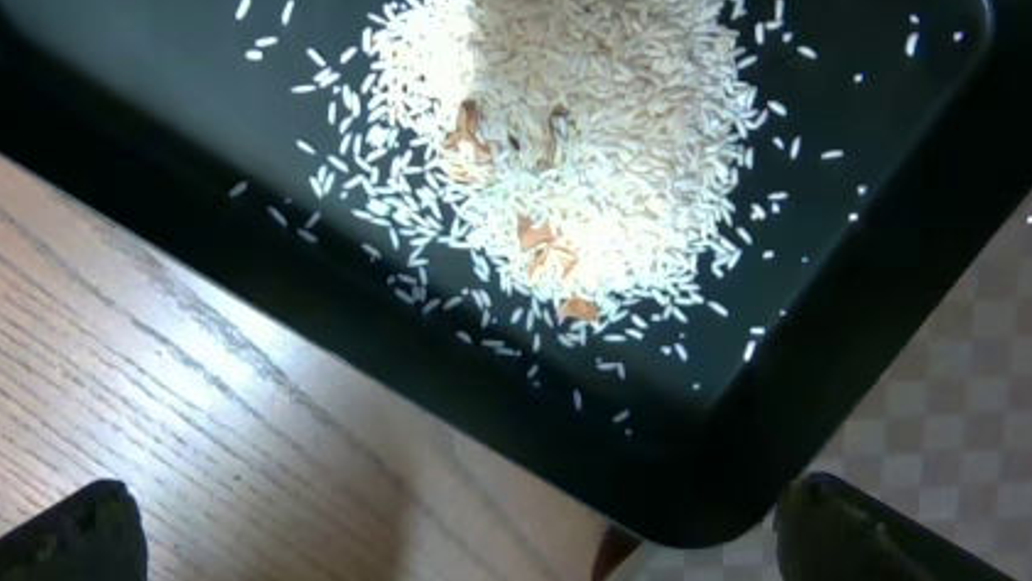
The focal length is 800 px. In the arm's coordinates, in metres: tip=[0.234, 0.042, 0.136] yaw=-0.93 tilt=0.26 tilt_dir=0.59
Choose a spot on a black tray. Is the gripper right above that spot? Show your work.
Black tray: pixel (52, 30)
Going straight down, the gripper lands at: (444, 256)
Gap right in the picture ≈ -0.112 m
Gap up in the picture ≈ 0.064 m
Picture right, in the arm's axes = (cos(yaw), sin(yaw)) = (cos(-0.93), sin(-0.93)) = (0.598, -0.802)
Picture up, in the arm's axes = (-sin(yaw), cos(yaw)) = (0.802, 0.598)
Move = gap right × picture right + gap up × picture up = -0.112 × (0.598, -0.802) + 0.064 × (0.802, 0.598) = (-0.016, 0.128) m
Goal = tip + move = (0.234, 0.042) + (-0.016, 0.128) = (0.218, 0.170) m
Length of the move = √((-0.016)² + 0.128²) = 0.129 m
Lined up (within 0.02 m)? 0.129 ≥ 0.02, so no
